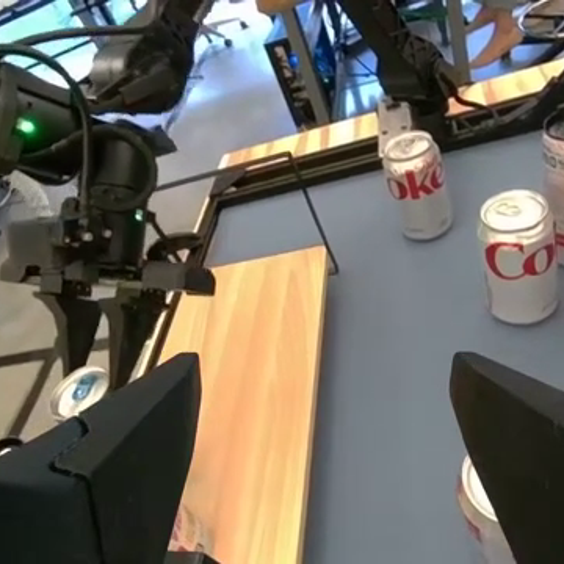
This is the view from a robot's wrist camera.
Does the Diet Coke can @ 411,159 appear to the left or to the right of the white can @ 516,220 in the frame? Return JSON.
Answer:
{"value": "left"}
In terms of width, is the Diet Coke can @ 411,159 larger than 3.2 cm? Return JSON.
Answer:
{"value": true}
The white can @ 516,220 narrower than 11 cm? Return JSON.
Answer:
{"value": true}
